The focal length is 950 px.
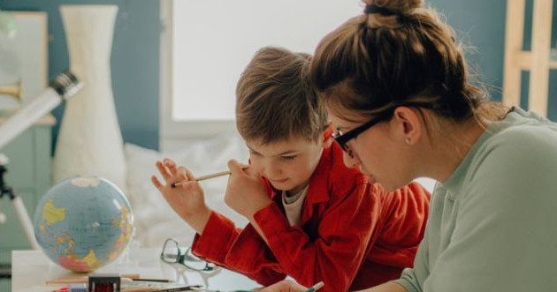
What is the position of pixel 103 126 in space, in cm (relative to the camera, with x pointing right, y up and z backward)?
(-74, 8, -406)

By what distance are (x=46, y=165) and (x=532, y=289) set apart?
306 centimetres

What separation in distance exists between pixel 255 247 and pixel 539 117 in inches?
24.9

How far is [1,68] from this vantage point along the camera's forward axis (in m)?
4.15

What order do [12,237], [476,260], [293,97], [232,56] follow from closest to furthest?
[476,260] → [293,97] → [12,237] → [232,56]

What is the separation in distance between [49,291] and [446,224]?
0.80 m

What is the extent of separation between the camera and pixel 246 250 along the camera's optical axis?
1.83 metres

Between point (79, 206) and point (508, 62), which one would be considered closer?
point (79, 206)

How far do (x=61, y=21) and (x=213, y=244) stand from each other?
2711 millimetres

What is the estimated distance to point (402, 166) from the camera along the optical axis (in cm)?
142

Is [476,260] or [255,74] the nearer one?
[476,260]

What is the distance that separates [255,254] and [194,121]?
2.77m

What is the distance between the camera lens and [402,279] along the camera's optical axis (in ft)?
5.44

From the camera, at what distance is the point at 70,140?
4.02 metres

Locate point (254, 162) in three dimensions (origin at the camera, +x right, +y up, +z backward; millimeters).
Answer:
(-46, -32, -1803)

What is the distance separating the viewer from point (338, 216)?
1.76 meters

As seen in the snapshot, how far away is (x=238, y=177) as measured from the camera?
179 centimetres

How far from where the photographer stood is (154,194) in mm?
4108

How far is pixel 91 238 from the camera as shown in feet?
6.29

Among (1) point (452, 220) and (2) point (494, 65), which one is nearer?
(1) point (452, 220)

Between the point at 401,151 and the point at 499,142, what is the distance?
0.17 m

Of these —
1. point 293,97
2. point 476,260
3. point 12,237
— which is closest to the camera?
point 476,260

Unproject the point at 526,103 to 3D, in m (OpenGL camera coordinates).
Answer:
(1.23, 0.21, -4.76)
